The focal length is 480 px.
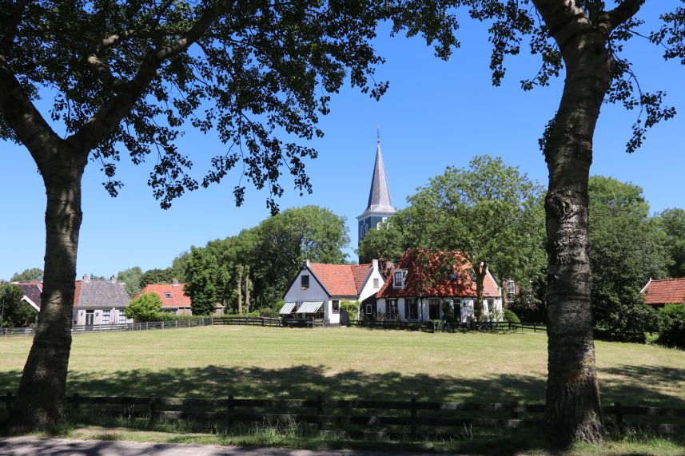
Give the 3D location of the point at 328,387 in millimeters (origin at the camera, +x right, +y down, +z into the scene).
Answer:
(-452, 5024, 14961)

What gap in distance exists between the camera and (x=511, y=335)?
39094 mm

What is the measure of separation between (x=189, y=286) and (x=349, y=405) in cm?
6257

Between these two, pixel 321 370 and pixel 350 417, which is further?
pixel 321 370

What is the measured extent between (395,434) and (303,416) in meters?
1.86

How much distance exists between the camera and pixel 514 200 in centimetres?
4209

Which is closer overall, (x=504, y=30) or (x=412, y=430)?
(x=412, y=430)

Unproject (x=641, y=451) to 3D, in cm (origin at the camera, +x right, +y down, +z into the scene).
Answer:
(469, 351, 747)

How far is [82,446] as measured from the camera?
8.40 m

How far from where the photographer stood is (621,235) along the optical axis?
45.9 meters

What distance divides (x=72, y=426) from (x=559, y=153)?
35.0 ft

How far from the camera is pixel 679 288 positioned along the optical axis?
45.0m

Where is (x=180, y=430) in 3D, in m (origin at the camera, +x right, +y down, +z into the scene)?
(-3.33, 4.15, 9.77)

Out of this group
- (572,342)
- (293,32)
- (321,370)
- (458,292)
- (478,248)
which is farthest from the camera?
(458,292)

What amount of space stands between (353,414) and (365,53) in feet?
31.5

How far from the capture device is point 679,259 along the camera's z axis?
220 feet

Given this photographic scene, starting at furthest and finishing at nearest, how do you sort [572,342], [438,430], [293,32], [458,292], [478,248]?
1. [458,292]
2. [478,248]
3. [293,32]
4. [438,430]
5. [572,342]

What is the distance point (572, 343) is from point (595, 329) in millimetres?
33445

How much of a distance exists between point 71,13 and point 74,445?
33.8 feet

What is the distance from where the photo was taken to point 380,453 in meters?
8.18

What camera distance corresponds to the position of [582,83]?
27.5 ft

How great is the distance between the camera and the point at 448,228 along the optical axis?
42.3 m
